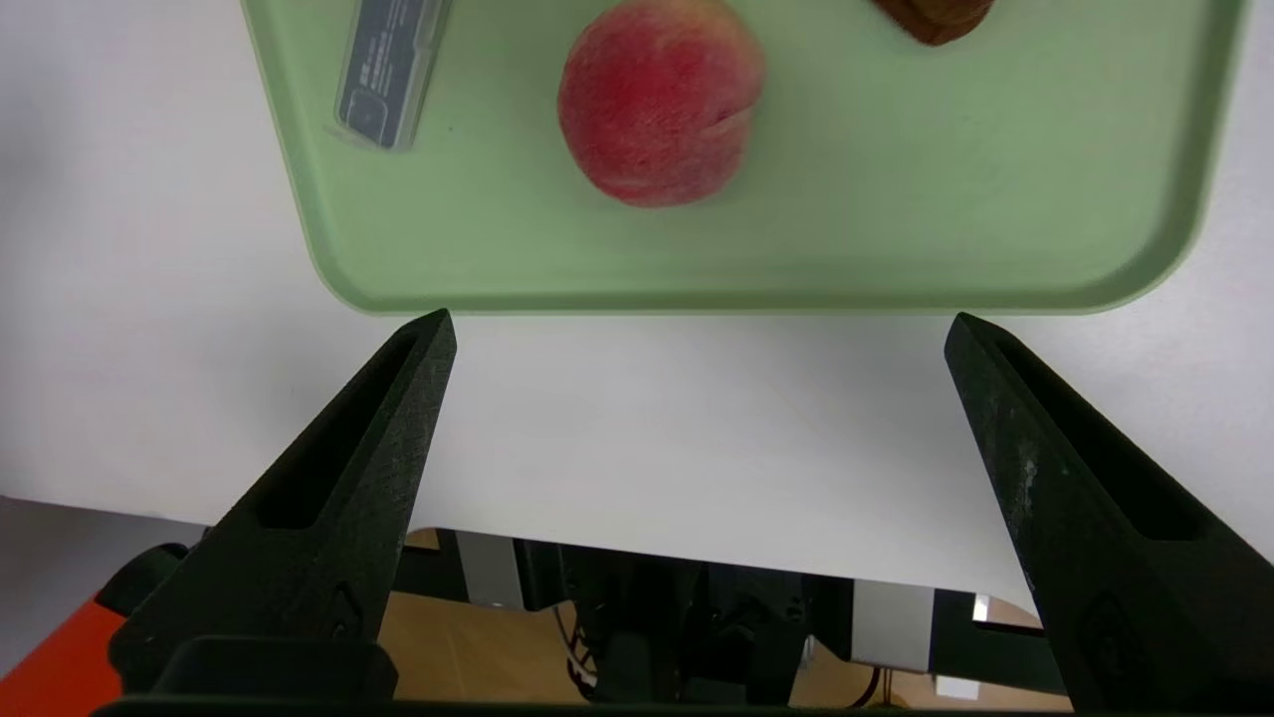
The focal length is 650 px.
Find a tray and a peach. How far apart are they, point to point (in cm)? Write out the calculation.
Tray: at (975, 172), depth ≈ 23.9 cm
Peach: at (665, 61), depth ≈ 19.5 cm
Offset across the image ≈ 11.9 cm
Depth offset = 23.9 − 19.5 = 4.4 cm
Straight-line distance = √(offset across the image² + depth offset²) = √(11.9² + 4.4²) = 12.7 cm
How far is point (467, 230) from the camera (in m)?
0.313
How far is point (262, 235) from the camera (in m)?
0.356
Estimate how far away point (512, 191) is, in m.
0.299
